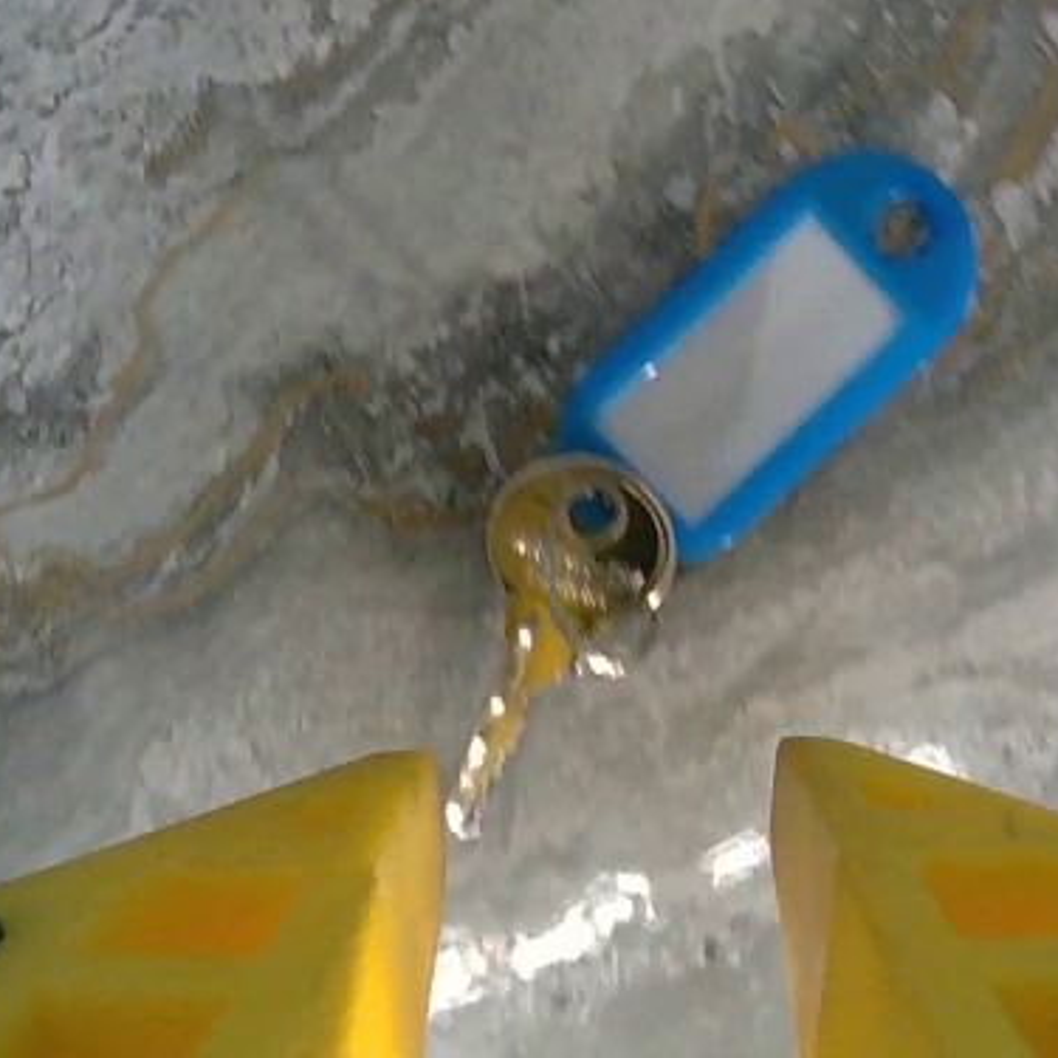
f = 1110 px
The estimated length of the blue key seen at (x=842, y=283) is 4.1 cm.
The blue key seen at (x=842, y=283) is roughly 2.2 cm across.
